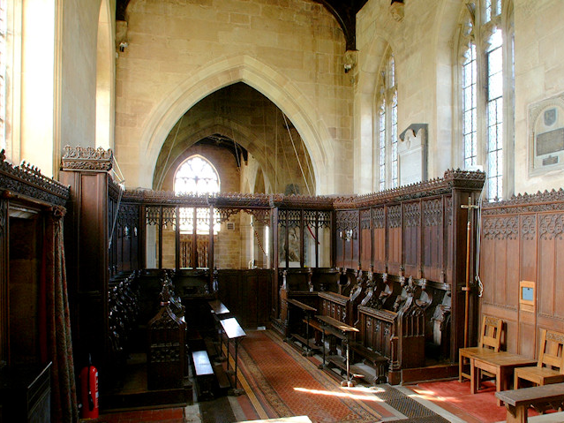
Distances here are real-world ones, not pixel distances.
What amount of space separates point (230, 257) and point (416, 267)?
49.4ft

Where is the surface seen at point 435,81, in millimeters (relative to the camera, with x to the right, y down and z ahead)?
(2725, -2303, 7989)

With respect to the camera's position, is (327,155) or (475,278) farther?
(327,155)

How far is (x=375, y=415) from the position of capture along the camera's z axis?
14.9 feet

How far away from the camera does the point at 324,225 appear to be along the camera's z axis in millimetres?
9559

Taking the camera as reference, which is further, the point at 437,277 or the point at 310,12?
the point at 310,12

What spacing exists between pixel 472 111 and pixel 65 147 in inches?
254

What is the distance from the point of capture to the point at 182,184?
828 inches

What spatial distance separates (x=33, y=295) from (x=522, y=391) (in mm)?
4085

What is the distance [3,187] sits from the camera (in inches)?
115

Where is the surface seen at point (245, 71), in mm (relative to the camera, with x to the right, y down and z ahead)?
(-878, -3380, 10849)

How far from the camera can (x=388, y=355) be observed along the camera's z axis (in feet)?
18.9

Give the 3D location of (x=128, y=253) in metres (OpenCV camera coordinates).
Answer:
(-2.68, 0.74, 7.79)

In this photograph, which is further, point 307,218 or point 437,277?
point 307,218

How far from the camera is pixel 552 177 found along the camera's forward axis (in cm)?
543

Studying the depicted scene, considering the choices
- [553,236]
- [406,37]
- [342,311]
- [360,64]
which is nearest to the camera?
[553,236]

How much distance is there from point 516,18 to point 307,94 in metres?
5.56

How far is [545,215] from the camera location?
4.88 metres

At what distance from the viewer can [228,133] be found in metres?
15.6

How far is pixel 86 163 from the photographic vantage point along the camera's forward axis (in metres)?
4.79

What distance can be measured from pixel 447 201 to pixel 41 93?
5.18 m

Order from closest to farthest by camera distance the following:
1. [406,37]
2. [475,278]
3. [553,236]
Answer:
1. [553,236]
2. [475,278]
3. [406,37]

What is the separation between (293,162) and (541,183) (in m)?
10.3
